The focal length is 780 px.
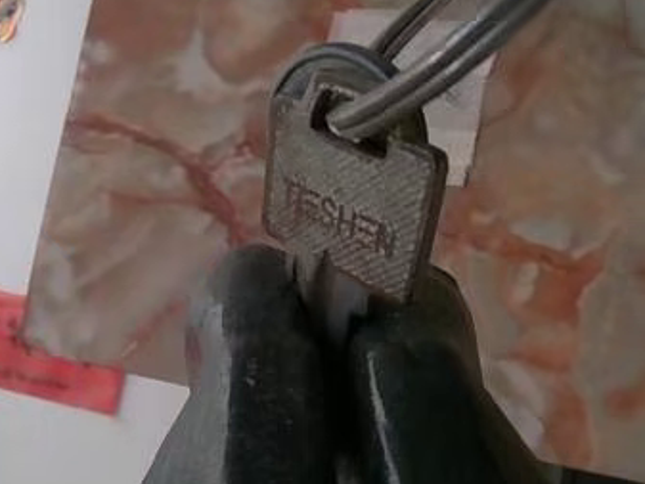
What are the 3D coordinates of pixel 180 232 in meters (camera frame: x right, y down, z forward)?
(-0.092, -0.006, 0.497)

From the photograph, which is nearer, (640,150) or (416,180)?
(416,180)

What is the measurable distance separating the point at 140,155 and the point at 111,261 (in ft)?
0.236

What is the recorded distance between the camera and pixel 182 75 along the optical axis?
508mm

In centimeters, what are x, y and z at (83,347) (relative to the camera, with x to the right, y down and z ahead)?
(-15.7, 6.9, 49.6)

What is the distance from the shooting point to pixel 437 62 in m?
0.070

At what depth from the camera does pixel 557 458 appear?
459 millimetres

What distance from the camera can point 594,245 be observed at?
469 millimetres

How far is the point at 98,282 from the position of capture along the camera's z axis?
0.499 meters

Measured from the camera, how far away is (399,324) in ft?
0.244

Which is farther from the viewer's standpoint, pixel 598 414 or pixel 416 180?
pixel 598 414

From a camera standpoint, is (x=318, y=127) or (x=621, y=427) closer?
(x=318, y=127)

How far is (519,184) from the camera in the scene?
47.7 centimetres

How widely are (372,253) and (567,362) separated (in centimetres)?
41.7

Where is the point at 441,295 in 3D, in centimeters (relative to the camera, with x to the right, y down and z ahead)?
(1.2, 0.6, 8.1)

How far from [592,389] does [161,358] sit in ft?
0.860

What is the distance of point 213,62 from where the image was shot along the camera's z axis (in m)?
0.507

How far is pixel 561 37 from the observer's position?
0.484 metres

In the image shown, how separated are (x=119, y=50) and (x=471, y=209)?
25.4cm
